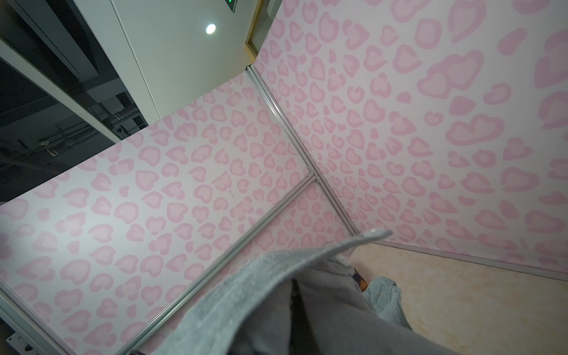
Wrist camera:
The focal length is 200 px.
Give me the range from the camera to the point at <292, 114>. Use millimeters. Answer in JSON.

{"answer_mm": 899}

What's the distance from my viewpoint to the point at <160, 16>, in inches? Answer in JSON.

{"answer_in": 69.3}

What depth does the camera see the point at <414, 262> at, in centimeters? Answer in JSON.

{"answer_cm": 70.8}

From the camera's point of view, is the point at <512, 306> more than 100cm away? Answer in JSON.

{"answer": false}

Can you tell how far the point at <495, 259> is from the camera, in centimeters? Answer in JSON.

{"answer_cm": 57.0}

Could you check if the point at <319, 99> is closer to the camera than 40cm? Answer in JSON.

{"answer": false}

